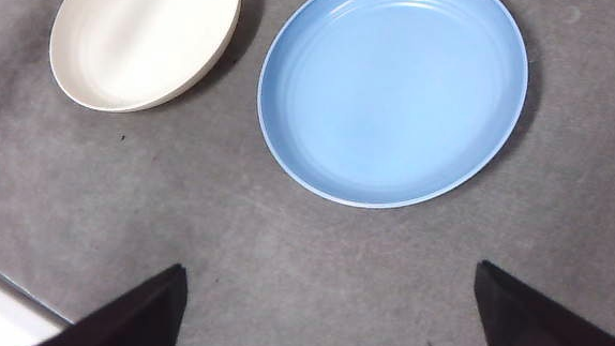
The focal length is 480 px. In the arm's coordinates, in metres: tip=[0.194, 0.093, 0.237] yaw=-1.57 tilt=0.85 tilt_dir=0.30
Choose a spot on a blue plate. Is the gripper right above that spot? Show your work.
Blue plate: at (392, 83)
Going straight down, the gripper lands at: (438, 341)
Offset right in the image ≈ -0.017 m
Offset up in the image ≈ 0.189 m
Image right, in the arm's axes = (cos(yaw), sin(yaw)) = (cos(-1.57), sin(-1.57)) = (0.001, -1.000)
Image up, in the arm's axes = (-sin(yaw), cos(yaw)) = (1.000, 0.001)
Move = offset right × image right + offset up × image up = -0.017 × (0.001, -1.000) + 0.189 × (1.000, 0.001) = (0.189, 0.017) m
Target = tip + move = (0.194, 0.093) + (0.189, 0.017) = (0.383, 0.110) m
Length of the move = √(0.189² + 0.017²) = 0.190 m
Lined up (within 0.02 m)? 0.190 ≥ 0.02, so no
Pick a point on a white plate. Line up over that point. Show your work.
White plate: at (147, 13)
Going straight down, the gripper lands at: (438, 341)
Offset right in the image ≈ -0.250 m
Offset up in the image ≈ 0.304 m
Image right, in the arm's axes = (cos(yaw), sin(yaw)) = (cos(-1.57), sin(-1.57)) = (0.001, -1.000)
Image up, in the arm's axes = (-sin(yaw), cos(yaw)) = (1.000, 0.001)
Move = offset right × image right + offset up × image up = -0.250 × (0.001, -1.000) + 0.304 × (1.000, 0.001) = (0.304, 0.250) m
Target = tip + move = (0.194, 0.093) + (0.304, 0.250) = (0.498, 0.343) m
Length of the move = √(0.304² + 0.250²) = 0.394 m
Lined up before moving (within 0.02 m)? 0.394 ≥ 0.02, so no
